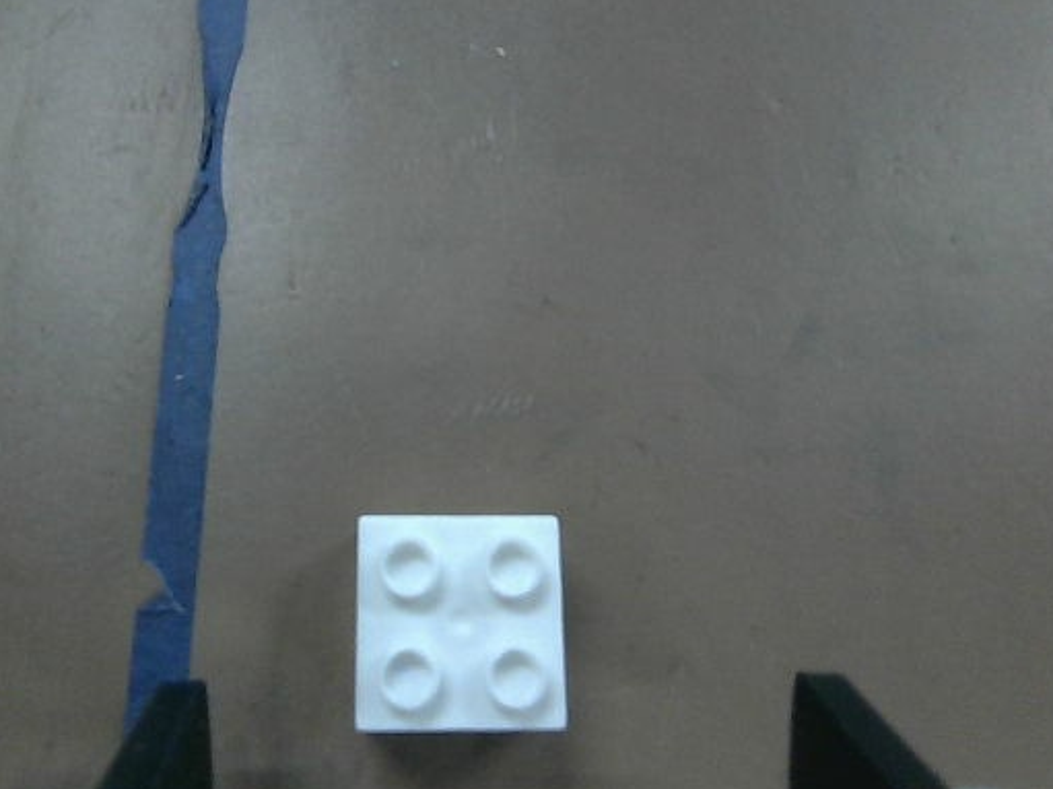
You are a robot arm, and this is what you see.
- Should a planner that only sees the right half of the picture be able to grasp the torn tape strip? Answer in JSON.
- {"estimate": "no"}
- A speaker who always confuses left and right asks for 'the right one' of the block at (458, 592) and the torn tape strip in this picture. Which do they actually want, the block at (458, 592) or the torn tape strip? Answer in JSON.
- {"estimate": "the torn tape strip"}
